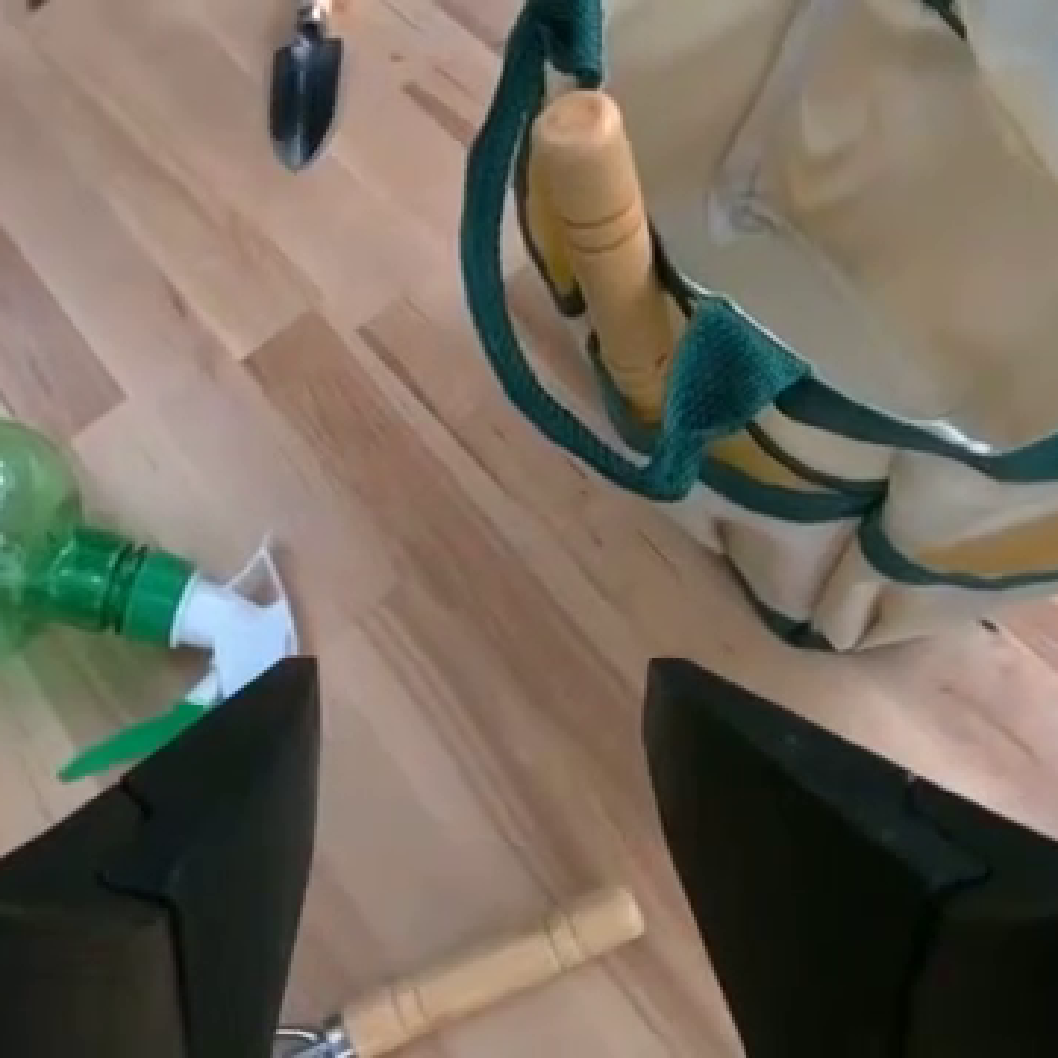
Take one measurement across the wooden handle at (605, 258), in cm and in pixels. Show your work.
Real size ≈ 1.6 cm
Edges: (573, 268), (649, 246)
Size in pixels = √((649 - 573)² + (268 - 246)²) = 79 px
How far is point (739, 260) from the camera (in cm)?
36.3
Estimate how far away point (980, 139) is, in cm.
26.8
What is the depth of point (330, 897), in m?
0.306
